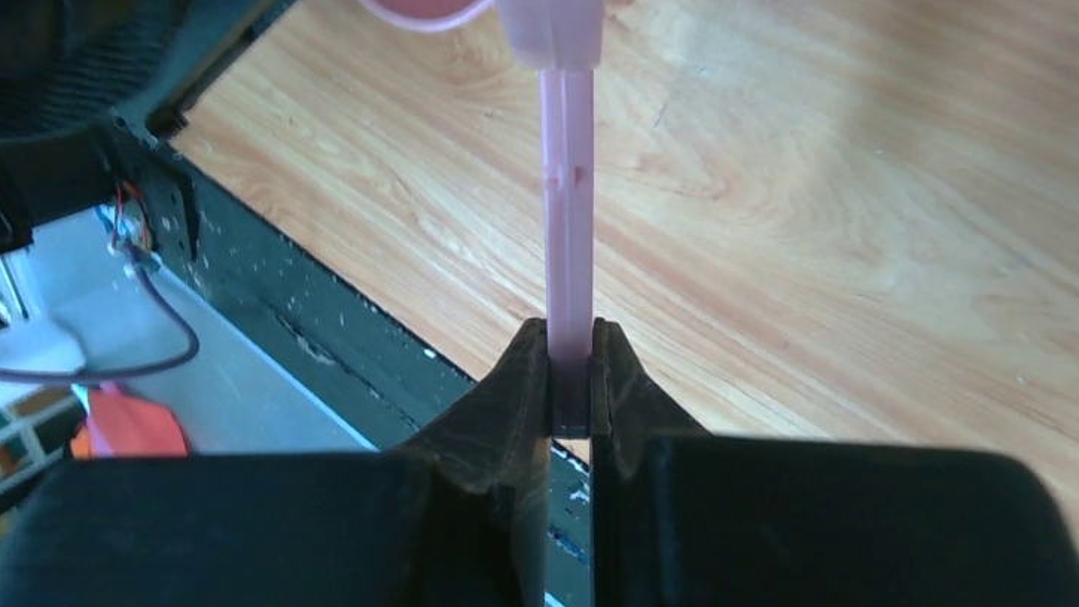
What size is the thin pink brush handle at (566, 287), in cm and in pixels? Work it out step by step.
Actual span ≈ 6.6 cm
Edges: (566, 72), (566, 436)
Apparent span = 436 - 72 = 364 px
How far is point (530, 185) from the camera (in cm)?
25.2
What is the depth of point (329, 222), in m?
0.344
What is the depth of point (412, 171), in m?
0.288
